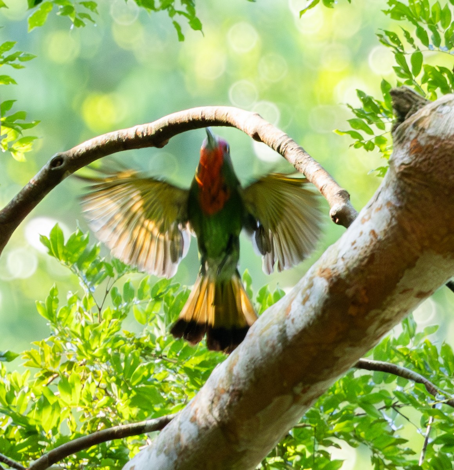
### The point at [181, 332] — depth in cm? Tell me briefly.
Around 98.8cm.

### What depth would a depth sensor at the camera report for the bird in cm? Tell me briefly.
Depth: 113.5cm.

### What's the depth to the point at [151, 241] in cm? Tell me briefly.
Depth: 111.8cm.

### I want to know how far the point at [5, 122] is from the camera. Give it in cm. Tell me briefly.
Approximately 92.8cm.

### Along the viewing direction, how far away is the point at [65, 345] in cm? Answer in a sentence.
The point at [65, 345] sits about 99.3cm away.

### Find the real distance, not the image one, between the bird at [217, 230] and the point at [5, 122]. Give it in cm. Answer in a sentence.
It's about 34.4cm.

